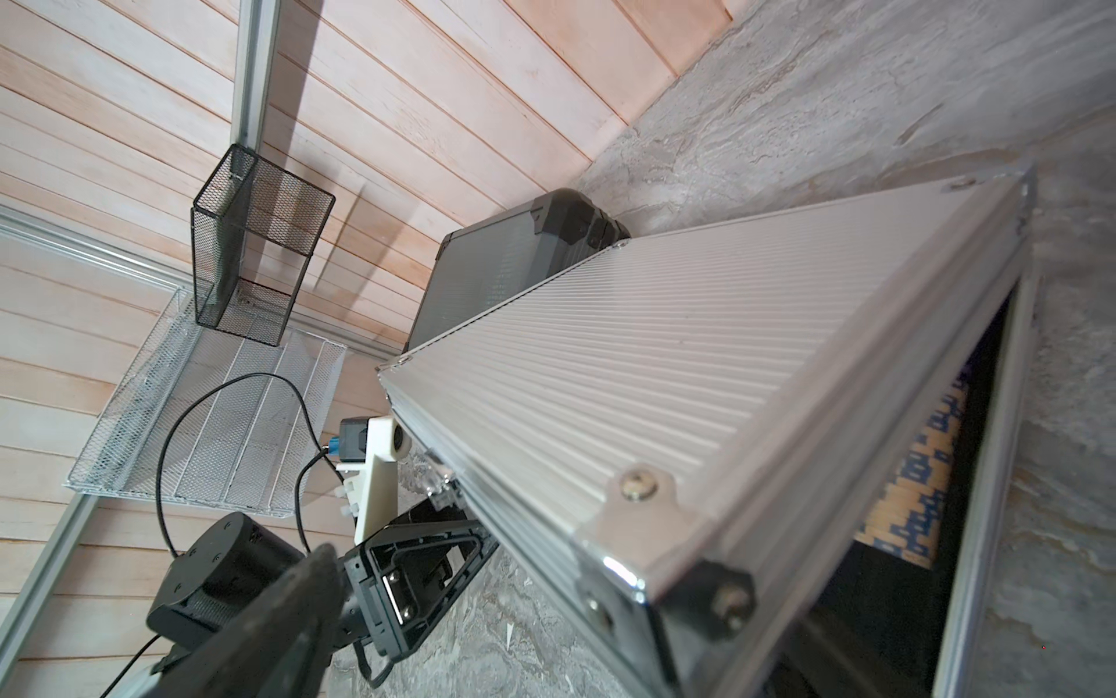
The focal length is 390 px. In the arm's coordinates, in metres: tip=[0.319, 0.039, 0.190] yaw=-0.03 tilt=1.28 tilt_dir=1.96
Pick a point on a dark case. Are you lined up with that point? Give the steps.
Dark case: pixel (532, 241)
Going straight down, the gripper lands at: (538, 567)
Offset right in the picture ≈ -0.100 m
Offset up in the picture ≈ 0.246 m
Picture right, in the arm's axes = (cos(yaw), sin(yaw)) = (cos(-0.03), sin(-0.03)) = (1.000, -0.030)
Picture up, in the arm's axes = (-sin(yaw), cos(yaw)) = (0.030, 1.000)
Move = offset right × picture right + offset up × picture up = -0.100 × (1.000, -0.030) + 0.246 × (0.030, 1.000) = (-0.093, 0.249) m
New position = tip + move = (0.319, 0.039) + (-0.093, 0.249) = (0.226, 0.288) m
Distance to move = √((-0.093)² + 0.249²) = 0.266 m
Lined up (within 0.02 m)? 0.266 ≥ 0.02, so no
